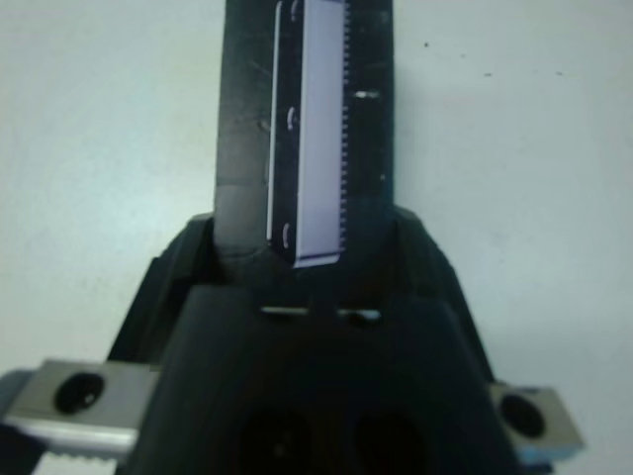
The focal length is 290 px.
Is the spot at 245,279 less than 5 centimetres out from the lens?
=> nope
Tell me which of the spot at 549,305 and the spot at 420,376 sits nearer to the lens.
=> the spot at 420,376
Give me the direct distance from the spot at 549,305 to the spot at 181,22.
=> 20.3 centimetres
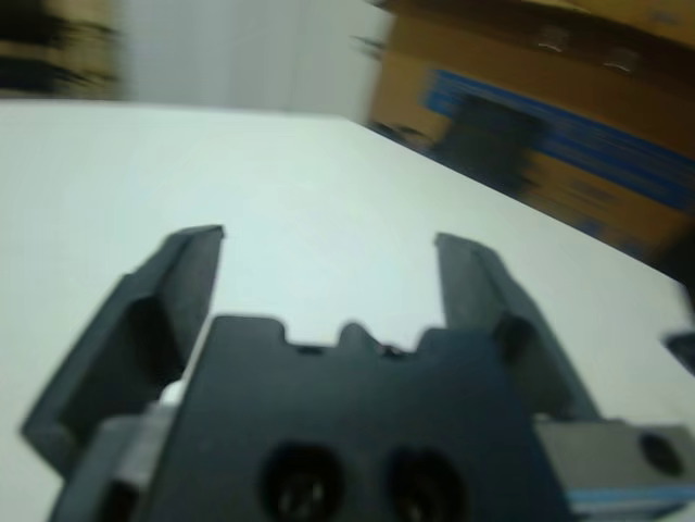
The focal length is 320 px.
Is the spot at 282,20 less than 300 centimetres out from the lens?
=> yep
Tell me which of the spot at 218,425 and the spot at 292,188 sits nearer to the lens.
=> the spot at 218,425
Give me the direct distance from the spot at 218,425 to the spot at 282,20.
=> 297.0 centimetres
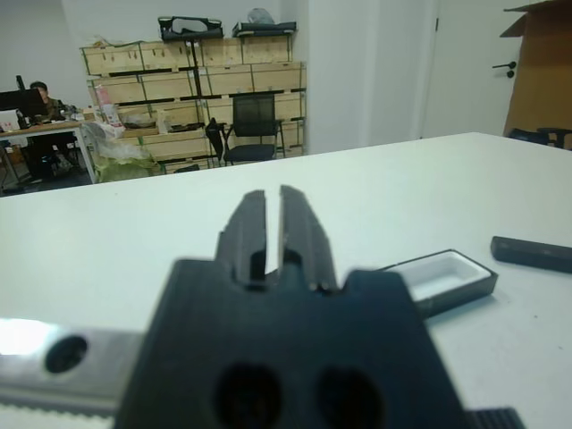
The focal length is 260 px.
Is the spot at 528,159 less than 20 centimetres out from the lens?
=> nope
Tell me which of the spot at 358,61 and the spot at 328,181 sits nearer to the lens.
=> the spot at 328,181
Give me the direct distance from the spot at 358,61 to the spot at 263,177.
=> 244.8 centimetres
